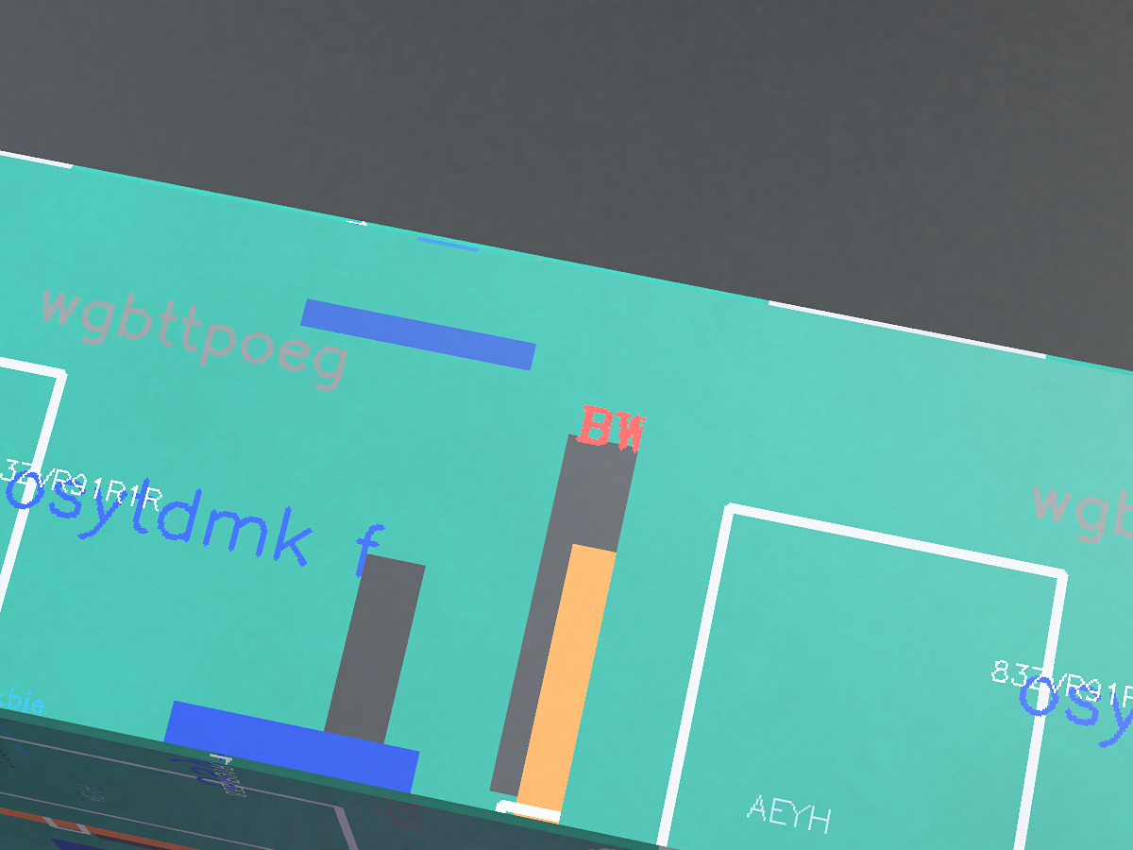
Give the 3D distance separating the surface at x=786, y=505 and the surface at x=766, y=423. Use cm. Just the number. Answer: 0.9
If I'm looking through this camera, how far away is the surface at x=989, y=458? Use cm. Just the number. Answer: 28.9
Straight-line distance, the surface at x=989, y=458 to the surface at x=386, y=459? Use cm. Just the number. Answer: 6.0
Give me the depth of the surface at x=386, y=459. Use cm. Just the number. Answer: 28.9
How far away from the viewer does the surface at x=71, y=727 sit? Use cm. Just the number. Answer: 28.1
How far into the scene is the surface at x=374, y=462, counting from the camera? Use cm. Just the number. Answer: 28.9
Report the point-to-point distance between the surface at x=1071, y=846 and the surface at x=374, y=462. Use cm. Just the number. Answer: 7.8
